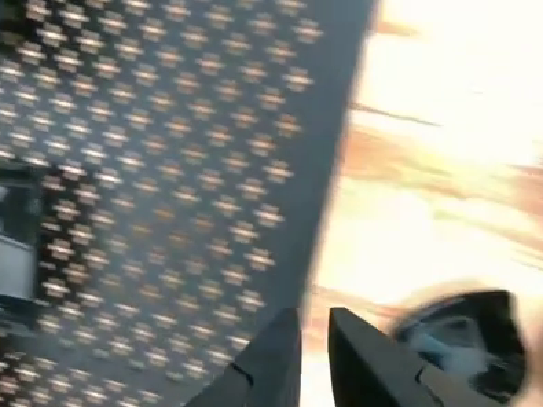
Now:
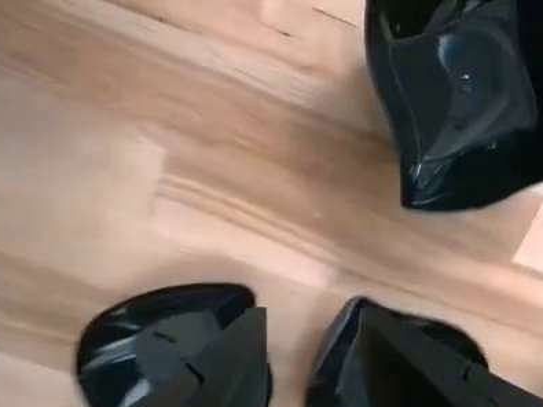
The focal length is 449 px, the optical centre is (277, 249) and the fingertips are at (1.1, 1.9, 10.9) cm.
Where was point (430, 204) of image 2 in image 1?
out of view
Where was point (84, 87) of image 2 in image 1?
[378, 171]
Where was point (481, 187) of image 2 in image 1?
out of view
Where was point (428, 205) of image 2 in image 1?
out of view
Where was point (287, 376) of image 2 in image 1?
out of view
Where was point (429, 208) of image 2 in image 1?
out of view
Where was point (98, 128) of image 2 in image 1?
[387, 197]
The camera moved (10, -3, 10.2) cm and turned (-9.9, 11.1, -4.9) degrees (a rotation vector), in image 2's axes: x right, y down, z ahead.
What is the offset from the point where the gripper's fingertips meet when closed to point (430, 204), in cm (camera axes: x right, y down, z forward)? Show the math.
Same point in image 1: out of view, so can't triangulate
Depth ≈ 19.1 cm
Right of the camera = (x - centre x) * depth / focal length = (430 - 277) * 19.1 / 449 = 6.5 cm
Down from the camera = (y - centre y) * depth / focal length = (204 - 249) * 19.1 / 449 = -1.9 cm
From the fingertips = (right, down, depth) - fingertips = (6.5, -1.9, 19.1) - (1.1, 1.9, 10.9) = (5.4, -3.8, 8.2) cm
Is that point where the fingertips would close? no
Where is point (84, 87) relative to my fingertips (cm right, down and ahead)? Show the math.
Same point in image 1: (378, 171)
Lens distortion: small
With the camera's turn undone = (378, 171) rotated by (9.9, -11.1, 4.9) degrees = (301, 96)
Shift in x = 301 - 84 = 217 px
Pixels from centre = 301 - 277 = 24 px
Depth = (focal length * move right - pixels from centre * move ahead) / shift = (449 * 10 - 24 * 10.2) / 217 = (4490 - 244.8) / 217 = 4245.2 / 217 = 19.6 cm
Right of the camera = (x - centre x) * depth / focal length = (84 - 277) * 19.6 / 449 = -8.4 cm
Down from the camera = (y - centre y) * depth / focal length = (87 - 249) * 19.6 / 449 = -7.1 cm
From the fingertips = (right, down, depth) - fingertips = (-8.4, -7.1, 19.6) - (1.1, 1.9, 10.9) = (-9.5, -9.0, 8.7) cm
Is that point where the fingertips would close? no
